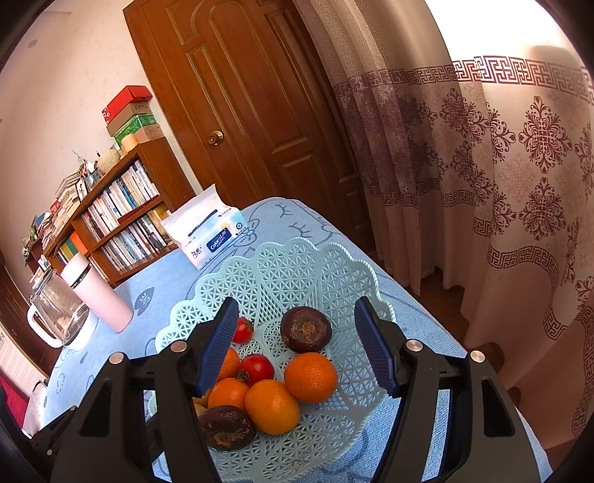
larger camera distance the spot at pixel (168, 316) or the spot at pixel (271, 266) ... spot at pixel (168, 316)
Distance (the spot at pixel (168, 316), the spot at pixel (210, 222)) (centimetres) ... 18
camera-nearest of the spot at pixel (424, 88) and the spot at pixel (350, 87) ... spot at pixel (424, 88)
